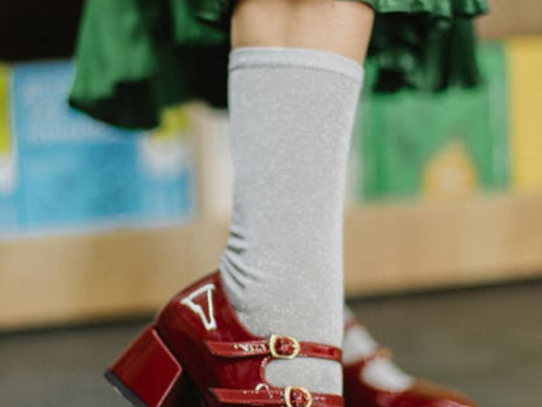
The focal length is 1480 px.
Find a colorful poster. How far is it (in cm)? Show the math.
Location: (92, 162)
Edges: (13, 117), (189, 215)
Apparent size = √((189 - 13)² + (215 - 117)²) = 201 px
Physical size ≈ 24.7 cm
Distance = focal length × physical size / apparent size = 1480 × 24.7 / 201 = 181.9 cm
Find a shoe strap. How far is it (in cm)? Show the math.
Location: (274, 348)
Edges: (207, 347), (341, 351)
Apparent size = √((341 - 207)² + (351 - 347)²) = 134 px
Physical size ≈ 8.2 cm
Distance = focal length × physical size / apparent size = 1480 × 8.2 / 134 = 90.6 cm
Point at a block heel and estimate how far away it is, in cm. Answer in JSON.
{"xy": [157, 385], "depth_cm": 96.0}
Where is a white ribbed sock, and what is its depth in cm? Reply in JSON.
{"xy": [295, 220], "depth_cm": 90.8}
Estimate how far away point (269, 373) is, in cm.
90.3
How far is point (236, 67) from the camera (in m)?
0.924
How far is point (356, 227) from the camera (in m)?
1.849
